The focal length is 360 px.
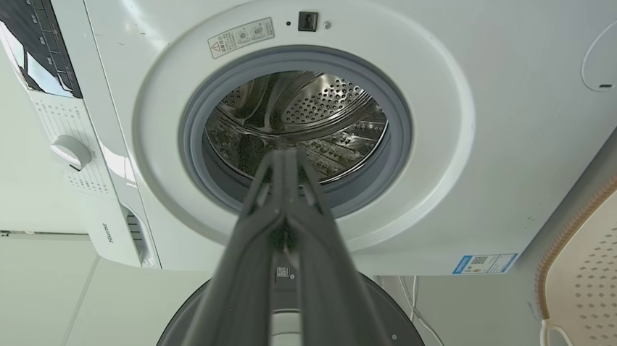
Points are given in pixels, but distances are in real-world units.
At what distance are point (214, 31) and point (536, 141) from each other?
0.477m

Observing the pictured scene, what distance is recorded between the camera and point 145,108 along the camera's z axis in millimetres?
463

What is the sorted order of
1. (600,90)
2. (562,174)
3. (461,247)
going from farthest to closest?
(461,247), (562,174), (600,90)

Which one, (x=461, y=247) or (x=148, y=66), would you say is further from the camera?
(x=461, y=247)

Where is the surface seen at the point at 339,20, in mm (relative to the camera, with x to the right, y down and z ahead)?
(35, -176, 403)

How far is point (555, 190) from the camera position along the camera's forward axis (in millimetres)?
622

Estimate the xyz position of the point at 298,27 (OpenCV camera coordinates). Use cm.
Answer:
(-1.3, -17.0, 40.6)

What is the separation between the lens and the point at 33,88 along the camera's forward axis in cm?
43.8

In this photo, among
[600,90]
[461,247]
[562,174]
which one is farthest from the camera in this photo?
[461,247]

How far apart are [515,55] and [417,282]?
1043mm

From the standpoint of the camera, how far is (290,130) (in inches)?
37.01

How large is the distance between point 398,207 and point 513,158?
19.2 centimetres

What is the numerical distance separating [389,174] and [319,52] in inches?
9.36

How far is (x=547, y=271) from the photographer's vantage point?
1.694 feet

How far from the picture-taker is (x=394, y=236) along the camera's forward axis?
67.1 cm

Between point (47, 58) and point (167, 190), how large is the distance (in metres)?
0.260

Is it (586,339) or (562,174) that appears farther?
(562,174)

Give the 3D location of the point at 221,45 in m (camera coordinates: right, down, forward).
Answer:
(-0.105, -0.154, 0.413)

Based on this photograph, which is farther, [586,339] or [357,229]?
[357,229]

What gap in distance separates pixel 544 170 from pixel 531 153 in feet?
0.170

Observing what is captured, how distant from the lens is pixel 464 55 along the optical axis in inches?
16.90

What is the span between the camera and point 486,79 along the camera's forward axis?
45.5 cm

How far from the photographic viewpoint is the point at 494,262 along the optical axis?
2.487 feet
